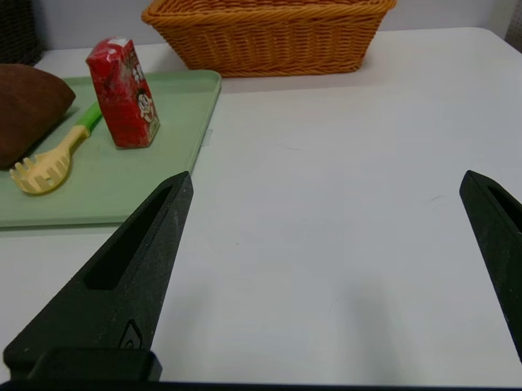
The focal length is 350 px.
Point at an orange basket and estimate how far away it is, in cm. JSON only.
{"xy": [275, 40], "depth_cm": 41.2}
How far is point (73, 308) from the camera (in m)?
0.07
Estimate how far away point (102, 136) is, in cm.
36.5
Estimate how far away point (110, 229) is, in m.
0.27
